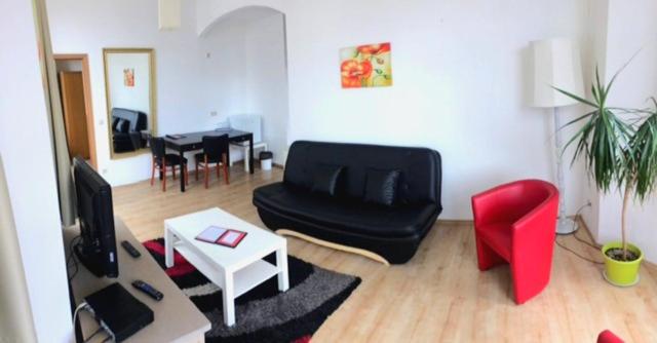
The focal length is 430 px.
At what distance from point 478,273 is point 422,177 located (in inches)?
41.1

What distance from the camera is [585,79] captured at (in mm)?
3914

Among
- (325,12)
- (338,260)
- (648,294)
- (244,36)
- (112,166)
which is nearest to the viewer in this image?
(648,294)

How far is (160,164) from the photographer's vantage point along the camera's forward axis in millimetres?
6352

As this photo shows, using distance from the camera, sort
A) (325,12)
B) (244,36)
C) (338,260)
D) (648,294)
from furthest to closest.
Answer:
(244,36) → (325,12) → (338,260) → (648,294)

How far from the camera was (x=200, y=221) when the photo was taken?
3.56 metres

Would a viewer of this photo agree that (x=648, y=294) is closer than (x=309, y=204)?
Yes

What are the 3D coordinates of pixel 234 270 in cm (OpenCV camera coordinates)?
(-61, 64, 280)

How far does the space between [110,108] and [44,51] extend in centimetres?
445

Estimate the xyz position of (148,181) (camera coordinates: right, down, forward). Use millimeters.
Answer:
(-2803, 152, 6723)

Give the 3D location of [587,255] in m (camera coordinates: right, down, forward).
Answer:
(2.16, 0.70, 3.60)

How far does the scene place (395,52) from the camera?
446 centimetres

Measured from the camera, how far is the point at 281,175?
7.03 m

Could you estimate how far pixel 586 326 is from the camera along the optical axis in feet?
8.79

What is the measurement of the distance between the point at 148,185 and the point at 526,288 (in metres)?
5.43

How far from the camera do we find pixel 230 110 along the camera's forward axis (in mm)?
7734

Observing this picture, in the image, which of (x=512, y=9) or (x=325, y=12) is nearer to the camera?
(x=512, y=9)

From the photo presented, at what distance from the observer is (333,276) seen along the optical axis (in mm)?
3449

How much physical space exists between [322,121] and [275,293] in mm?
2405

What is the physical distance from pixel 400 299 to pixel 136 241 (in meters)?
1.83

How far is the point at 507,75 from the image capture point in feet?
13.4

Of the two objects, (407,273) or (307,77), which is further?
(307,77)

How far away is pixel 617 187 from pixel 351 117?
8.56 feet
